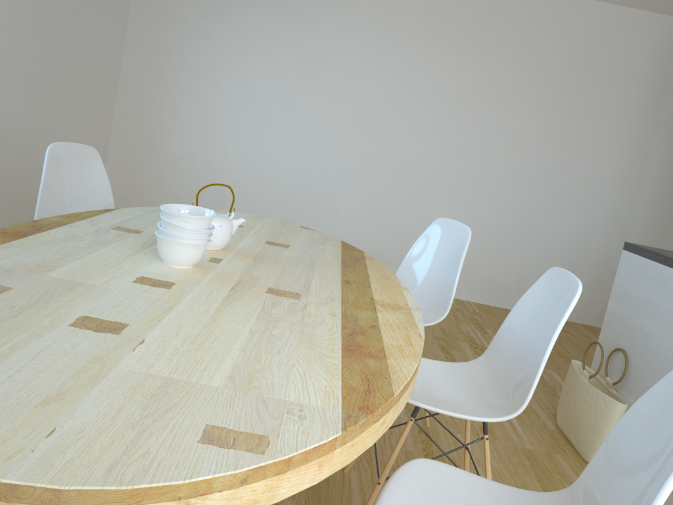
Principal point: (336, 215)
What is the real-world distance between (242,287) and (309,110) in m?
3.60

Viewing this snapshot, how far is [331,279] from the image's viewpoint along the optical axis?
1.80 meters

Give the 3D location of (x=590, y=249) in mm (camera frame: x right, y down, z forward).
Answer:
(2218, 295, 5080)

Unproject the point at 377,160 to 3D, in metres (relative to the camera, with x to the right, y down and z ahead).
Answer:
(0.35, -0.48, 5.00)

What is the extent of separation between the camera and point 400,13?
484 cm

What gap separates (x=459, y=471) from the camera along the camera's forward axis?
132 cm

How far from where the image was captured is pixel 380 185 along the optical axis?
502 centimetres

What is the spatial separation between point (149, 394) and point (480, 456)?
191 cm

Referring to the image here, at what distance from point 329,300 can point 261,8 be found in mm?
3867

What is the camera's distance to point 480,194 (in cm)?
503

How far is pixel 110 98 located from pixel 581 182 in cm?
405

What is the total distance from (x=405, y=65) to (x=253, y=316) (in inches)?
156

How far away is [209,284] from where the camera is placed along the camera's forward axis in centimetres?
148

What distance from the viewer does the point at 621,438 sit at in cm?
116

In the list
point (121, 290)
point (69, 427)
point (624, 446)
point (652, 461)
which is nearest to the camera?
point (69, 427)

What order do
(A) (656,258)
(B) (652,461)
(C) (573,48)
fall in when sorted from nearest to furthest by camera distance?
(B) (652,461), (A) (656,258), (C) (573,48)

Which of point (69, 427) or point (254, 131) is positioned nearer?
point (69, 427)

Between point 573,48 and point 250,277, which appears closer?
point 250,277

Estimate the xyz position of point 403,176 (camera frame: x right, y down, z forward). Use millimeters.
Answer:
(575, -338, 5015)

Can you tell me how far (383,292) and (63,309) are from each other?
935mm

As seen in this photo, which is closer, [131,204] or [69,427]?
[69,427]

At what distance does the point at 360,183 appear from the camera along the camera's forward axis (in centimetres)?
502

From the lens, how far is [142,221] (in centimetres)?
209
